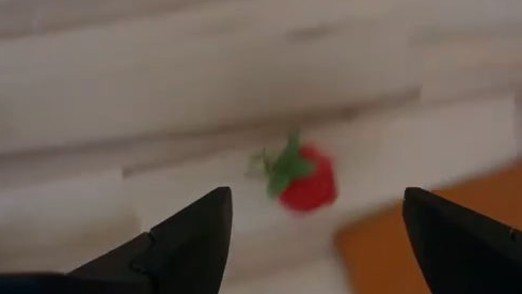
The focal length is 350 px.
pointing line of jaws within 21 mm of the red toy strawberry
yes

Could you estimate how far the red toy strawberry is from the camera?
153 mm

